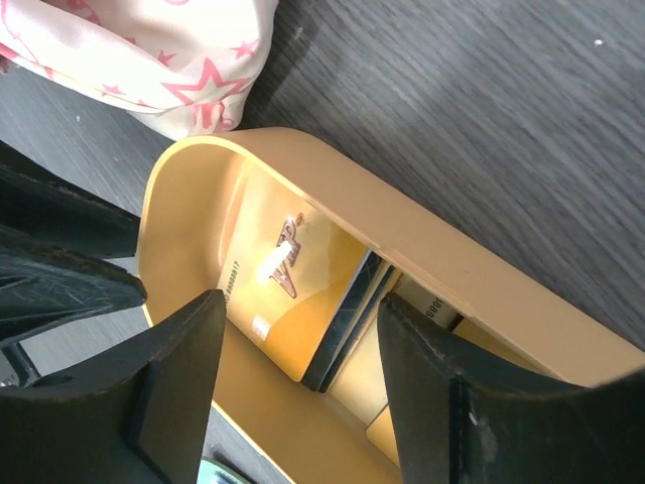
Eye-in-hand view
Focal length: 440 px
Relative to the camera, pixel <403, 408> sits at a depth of 11.1 centimetres.
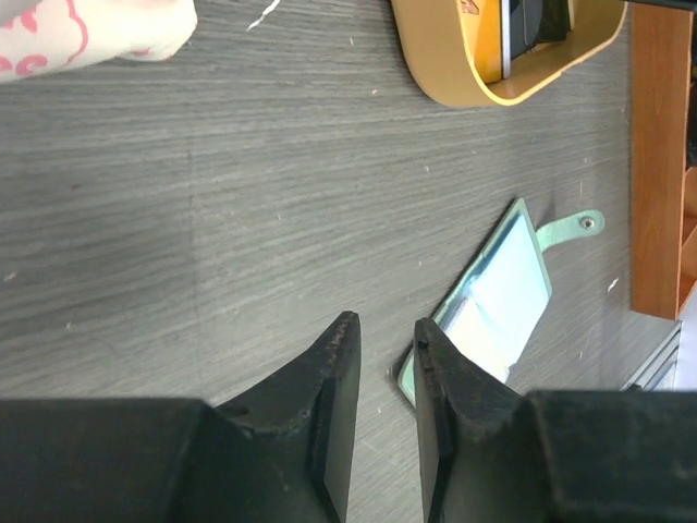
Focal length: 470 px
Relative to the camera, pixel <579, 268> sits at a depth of 41.5 centimetres.
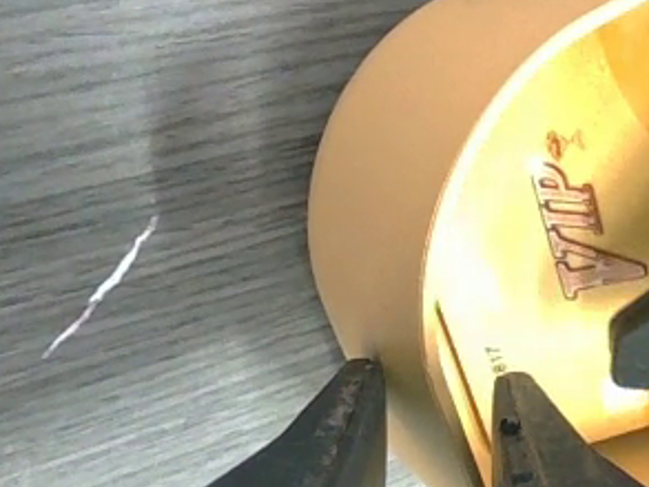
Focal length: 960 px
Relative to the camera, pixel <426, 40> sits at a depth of 13.9 centimetres.
